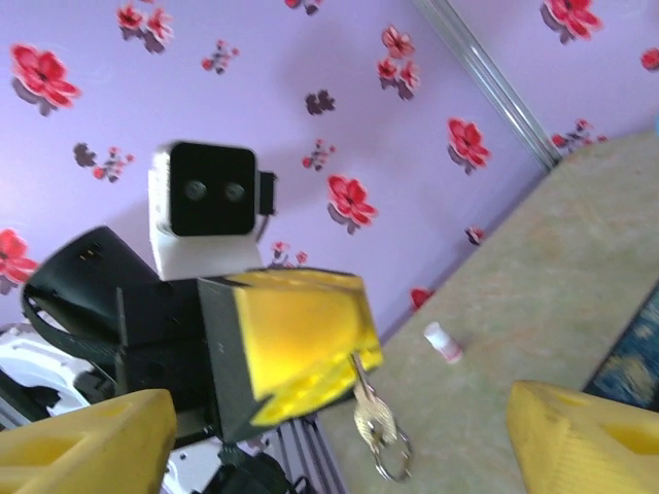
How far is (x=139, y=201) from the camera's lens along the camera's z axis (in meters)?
0.69

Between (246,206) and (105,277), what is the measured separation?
9.4 cm

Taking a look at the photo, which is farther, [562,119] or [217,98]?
[562,119]

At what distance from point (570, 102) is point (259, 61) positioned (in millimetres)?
572

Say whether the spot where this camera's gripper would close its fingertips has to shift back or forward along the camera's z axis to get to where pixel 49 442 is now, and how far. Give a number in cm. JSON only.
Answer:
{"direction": "back", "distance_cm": 2.1}

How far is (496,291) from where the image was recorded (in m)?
0.59

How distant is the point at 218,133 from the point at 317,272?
0.63 metres

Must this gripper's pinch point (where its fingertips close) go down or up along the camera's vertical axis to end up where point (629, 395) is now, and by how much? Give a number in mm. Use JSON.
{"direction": "down", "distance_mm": 53}

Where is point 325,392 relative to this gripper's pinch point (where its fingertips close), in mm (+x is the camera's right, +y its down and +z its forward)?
(-4, 12, 42)

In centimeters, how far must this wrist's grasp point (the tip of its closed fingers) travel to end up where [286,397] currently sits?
3.3

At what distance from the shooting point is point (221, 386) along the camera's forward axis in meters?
0.14

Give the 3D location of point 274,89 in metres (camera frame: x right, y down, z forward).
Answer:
(-0.107, -0.292, 0.735)

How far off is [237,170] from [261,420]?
109 millimetres

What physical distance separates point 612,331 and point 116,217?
2.371 ft

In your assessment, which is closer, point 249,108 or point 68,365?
point 68,365

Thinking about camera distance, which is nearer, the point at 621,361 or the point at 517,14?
the point at 621,361

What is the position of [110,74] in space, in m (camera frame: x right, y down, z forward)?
(-0.377, -0.295, 0.675)

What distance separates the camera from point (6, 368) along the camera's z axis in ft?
1.26

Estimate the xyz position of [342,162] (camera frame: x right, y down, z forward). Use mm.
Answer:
(19, -163, 767)

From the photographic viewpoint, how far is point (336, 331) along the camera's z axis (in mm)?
113

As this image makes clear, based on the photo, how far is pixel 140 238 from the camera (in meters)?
0.69

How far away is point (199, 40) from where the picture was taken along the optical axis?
2.311ft

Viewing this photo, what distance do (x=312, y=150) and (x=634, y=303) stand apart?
54.8cm

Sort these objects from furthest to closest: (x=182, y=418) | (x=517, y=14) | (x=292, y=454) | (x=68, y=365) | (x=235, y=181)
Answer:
(x=517, y=14) → (x=292, y=454) → (x=68, y=365) → (x=235, y=181) → (x=182, y=418)

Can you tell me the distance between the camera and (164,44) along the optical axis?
0.69 m

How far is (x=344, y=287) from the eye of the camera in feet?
0.40

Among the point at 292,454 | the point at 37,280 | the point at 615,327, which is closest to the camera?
the point at 37,280
